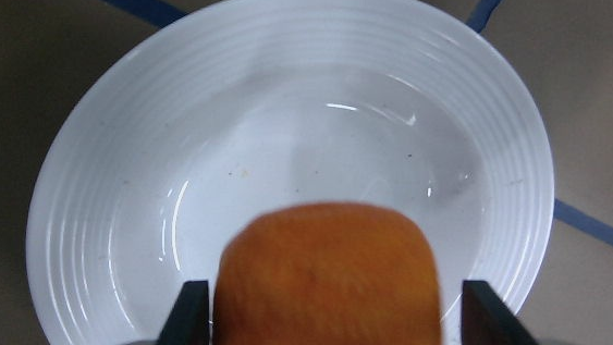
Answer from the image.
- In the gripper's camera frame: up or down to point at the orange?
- Camera frame says up.
